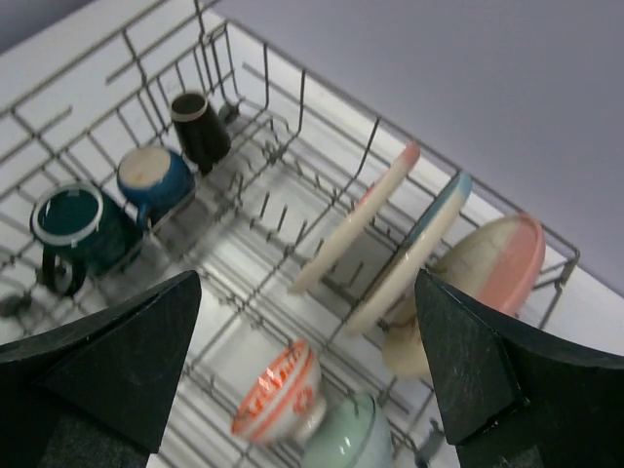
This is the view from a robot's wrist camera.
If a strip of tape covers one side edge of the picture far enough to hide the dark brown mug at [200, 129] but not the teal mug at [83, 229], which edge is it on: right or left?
right

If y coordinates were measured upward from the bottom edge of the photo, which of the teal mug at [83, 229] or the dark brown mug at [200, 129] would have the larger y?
the dark brown mug

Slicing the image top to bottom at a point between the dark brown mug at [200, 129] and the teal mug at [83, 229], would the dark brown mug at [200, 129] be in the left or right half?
right

